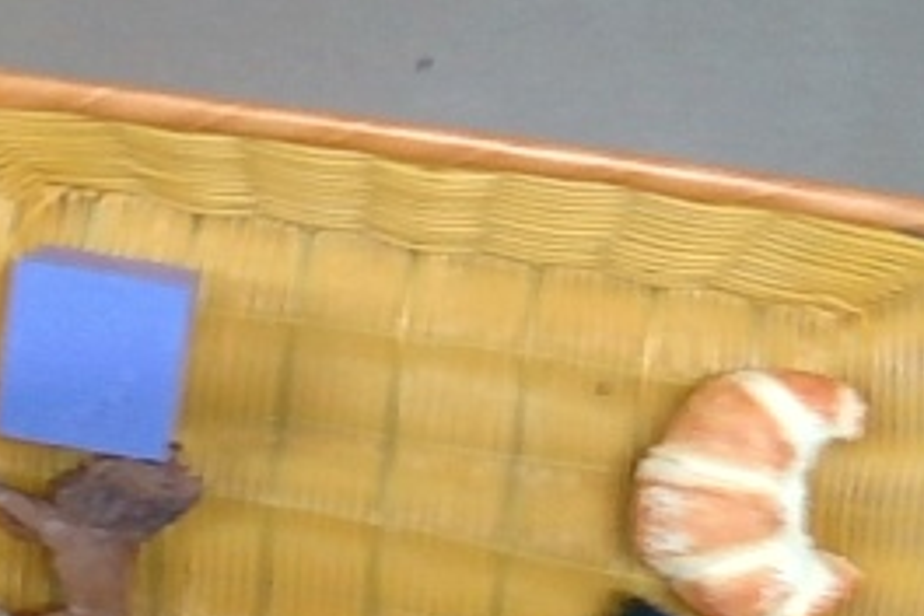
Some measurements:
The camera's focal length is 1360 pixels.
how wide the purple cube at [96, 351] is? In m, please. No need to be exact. That'd be about 0.06 m.
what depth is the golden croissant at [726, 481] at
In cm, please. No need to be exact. I'd estimate 48 cm.
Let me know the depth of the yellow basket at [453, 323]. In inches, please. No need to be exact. Its depth is about 20 in.
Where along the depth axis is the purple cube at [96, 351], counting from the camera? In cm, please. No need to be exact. Around 46 cm.
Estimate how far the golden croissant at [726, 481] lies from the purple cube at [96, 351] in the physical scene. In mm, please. Straight line: 224 mm.
